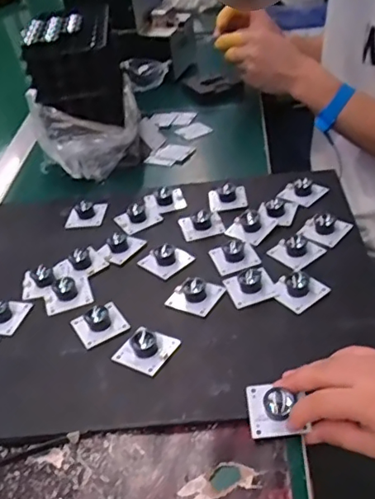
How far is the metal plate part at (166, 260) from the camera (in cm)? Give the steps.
Edge pixels: (137, 263), (194, 257)
Real size ≈ 5.9 cm
Size in pixels = √((194 − 137)² + (263 − 257)²) = 57 px
Focal length ≈ 540 px
Depth = focal length × real size ÷ size in pixels = 540 × 5.9 ÷ 57 = 55.9 cm
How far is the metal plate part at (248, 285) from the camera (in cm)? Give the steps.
Edge pixels: (230, 297), (270, 277)
Real size ≈ 4.2 cm
Size in pixels = √((270 − 230)² + (297 − 277)²) = 45 px
Depth = focal length × real size ÷ size in pixels = 540 × 4.2 ÷ 45 = 50.4 cm
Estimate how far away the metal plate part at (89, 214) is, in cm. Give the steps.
Edge pixels: (65, 228), (108, 204)
Real size ≈ 5.7 cm
Size in pixels = √((108 − 65)² + (228 − 204)²) = 49 px
Depth = focal length × real size ÷ size in pixels = 540 × 5.7 ÷ 49 = 62.8 cm
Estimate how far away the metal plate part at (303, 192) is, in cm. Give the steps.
Edge pixels: (276, 196), (328, 188)
Real size ≈ 6.1 cm
Size in pixels = √((328 − 276)² + (196 − 188)²) = 53 px
Depth = focal length × real size ÷ size in pixels = 540 × 6.1 ÷ 53 = 62.2 cm
